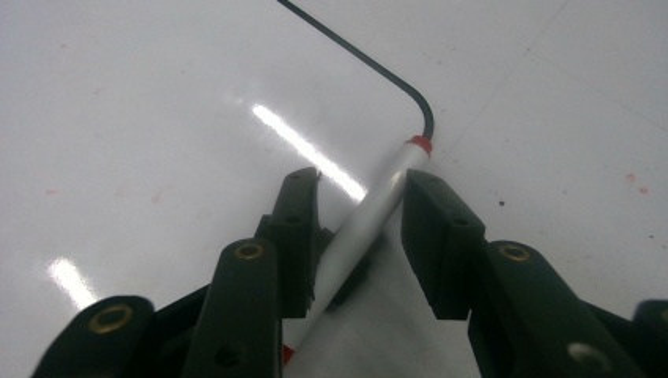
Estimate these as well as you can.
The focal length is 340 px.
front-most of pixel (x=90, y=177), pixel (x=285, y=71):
pixel (x=90, y=177)
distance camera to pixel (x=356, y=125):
12.9 centimetres
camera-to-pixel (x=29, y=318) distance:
9.7 centimetres
